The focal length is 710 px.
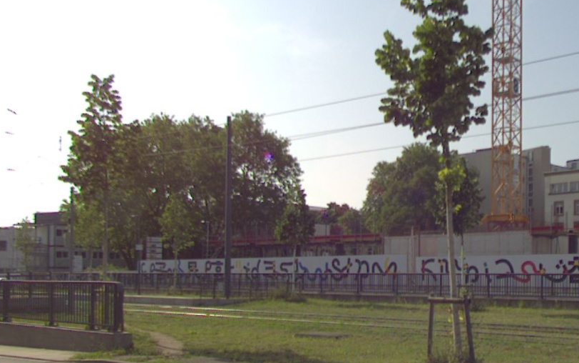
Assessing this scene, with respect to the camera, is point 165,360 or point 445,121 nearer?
point 445,121

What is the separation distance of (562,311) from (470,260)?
76.0 feet

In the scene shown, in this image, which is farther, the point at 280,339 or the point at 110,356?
the point at 280,339

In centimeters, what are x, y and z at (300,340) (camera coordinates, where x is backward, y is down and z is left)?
(-1463, 320, -23)

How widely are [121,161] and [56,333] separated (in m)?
4.38

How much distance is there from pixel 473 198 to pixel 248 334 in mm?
14827

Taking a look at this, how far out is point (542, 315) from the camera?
23090mm

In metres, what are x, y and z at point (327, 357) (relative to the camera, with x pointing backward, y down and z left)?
(-10.97, 2.67, -0.60)

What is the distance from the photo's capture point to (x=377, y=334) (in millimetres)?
16104

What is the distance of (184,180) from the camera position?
263ft

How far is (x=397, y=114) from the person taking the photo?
10.9 metres

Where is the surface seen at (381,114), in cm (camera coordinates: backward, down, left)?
(-1093, -98, -142)

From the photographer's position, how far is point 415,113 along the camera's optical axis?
10486 millimetres

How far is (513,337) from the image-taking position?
14.3 m

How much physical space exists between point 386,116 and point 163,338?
7504mm

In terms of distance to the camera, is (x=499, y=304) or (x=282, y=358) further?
(x=499, y=304)

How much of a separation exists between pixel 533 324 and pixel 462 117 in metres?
11.4

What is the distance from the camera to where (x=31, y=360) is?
41.6 feet

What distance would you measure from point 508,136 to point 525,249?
8.68m

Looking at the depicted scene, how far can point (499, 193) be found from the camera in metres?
51.8

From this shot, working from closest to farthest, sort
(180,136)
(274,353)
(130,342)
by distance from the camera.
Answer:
(274,353) → (130,342) → (180,136)

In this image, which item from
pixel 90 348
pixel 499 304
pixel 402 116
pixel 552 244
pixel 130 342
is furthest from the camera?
pixel 552 244

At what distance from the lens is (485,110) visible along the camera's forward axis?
1011 centimetres
